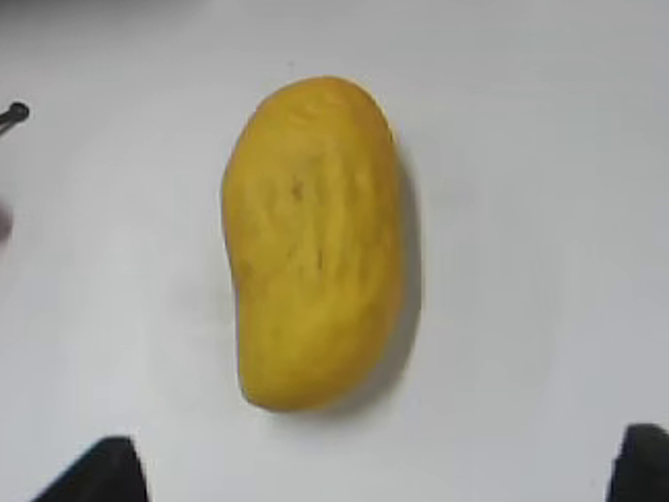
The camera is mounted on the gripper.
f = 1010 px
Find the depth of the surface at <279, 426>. 14.1 inches.
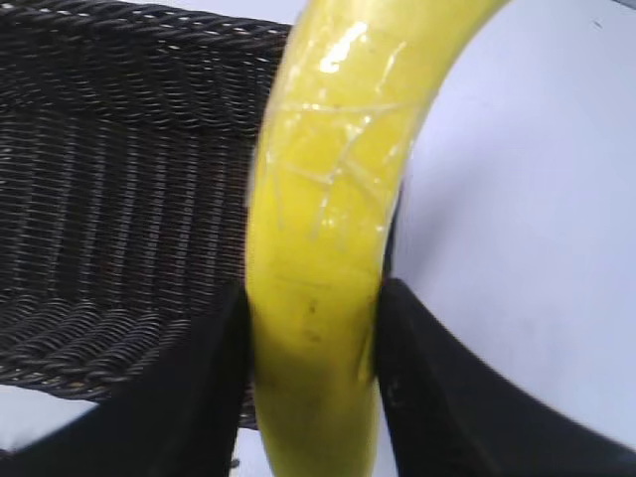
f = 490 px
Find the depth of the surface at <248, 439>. 12.1 inches.
